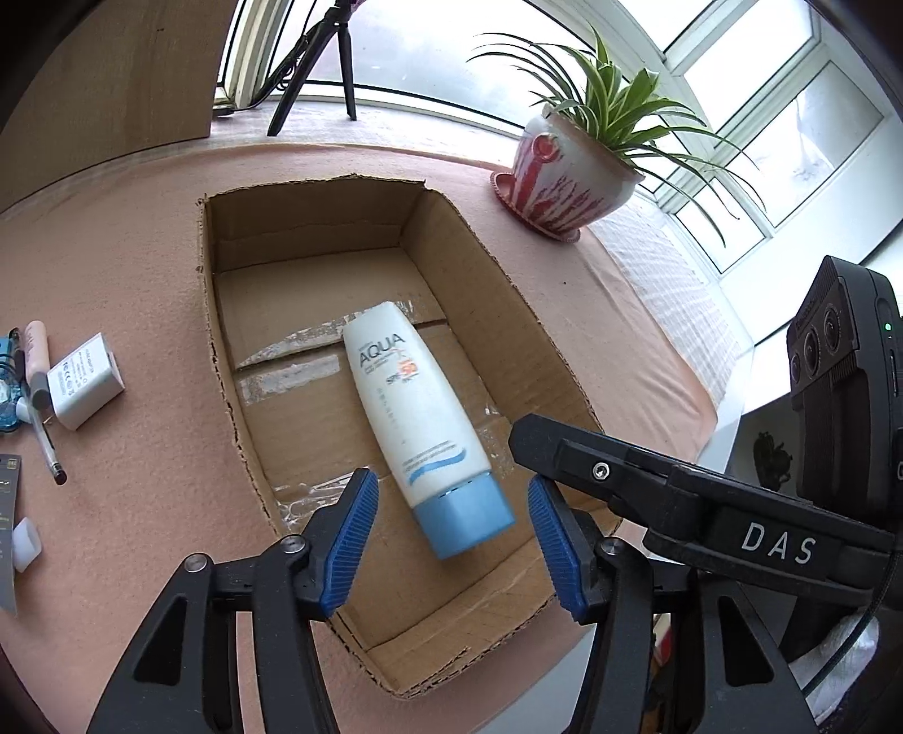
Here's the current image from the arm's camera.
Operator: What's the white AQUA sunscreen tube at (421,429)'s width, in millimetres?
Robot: 45 millimetres.
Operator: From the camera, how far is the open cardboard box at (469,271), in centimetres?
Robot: 22.8 centimetres.
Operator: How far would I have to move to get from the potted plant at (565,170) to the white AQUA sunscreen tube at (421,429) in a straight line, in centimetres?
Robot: 33.8 centimetres.
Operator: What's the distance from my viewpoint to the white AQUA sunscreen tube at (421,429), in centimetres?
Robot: 16.0 centimetres.
